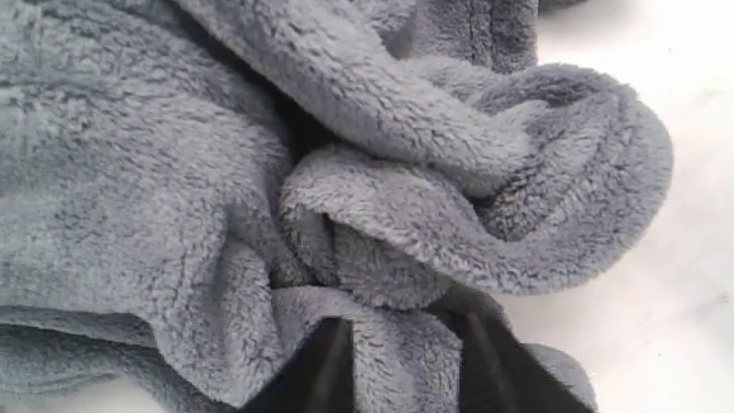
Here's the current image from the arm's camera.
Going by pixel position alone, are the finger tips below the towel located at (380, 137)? yes
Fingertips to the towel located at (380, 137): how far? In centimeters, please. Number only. 5.6
